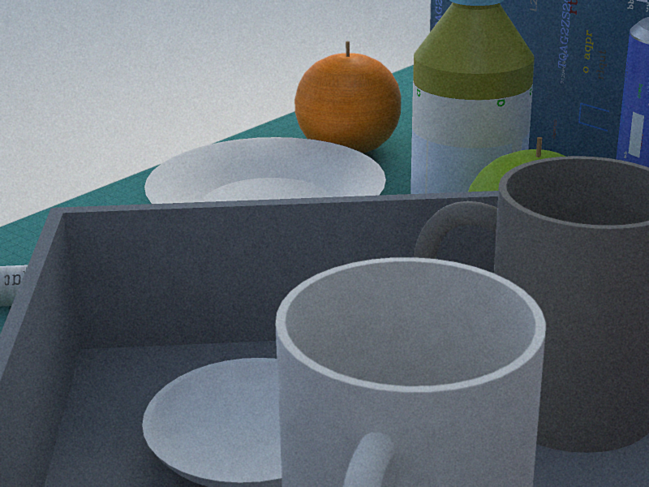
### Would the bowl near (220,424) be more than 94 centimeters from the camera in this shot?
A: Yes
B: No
B

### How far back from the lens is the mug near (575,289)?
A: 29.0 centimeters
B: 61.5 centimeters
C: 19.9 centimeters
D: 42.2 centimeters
D

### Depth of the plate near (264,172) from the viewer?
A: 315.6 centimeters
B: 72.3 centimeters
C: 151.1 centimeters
B

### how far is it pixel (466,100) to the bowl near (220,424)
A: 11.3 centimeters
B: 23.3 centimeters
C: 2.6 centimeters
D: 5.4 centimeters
B

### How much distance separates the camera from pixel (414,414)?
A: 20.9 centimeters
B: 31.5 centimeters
B

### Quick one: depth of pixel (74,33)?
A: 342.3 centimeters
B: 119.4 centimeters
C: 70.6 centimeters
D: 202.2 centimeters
A

